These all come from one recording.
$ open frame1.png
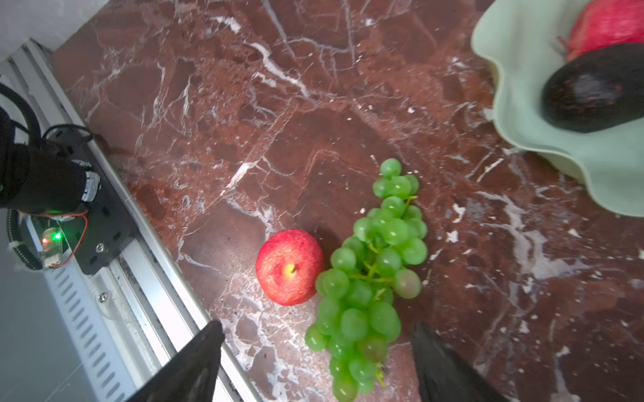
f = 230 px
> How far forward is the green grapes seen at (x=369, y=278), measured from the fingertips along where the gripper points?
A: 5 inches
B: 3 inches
B
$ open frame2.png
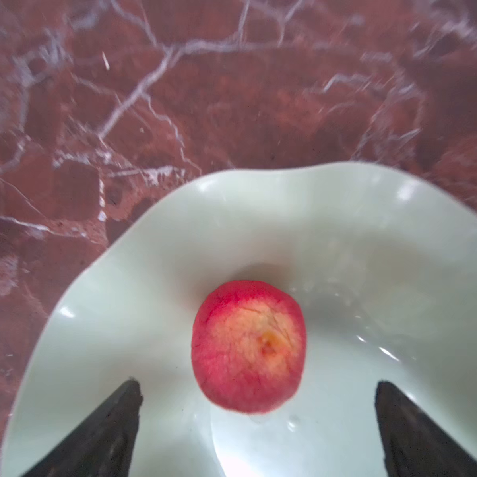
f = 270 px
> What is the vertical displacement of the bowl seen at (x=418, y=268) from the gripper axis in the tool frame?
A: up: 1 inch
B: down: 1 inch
A
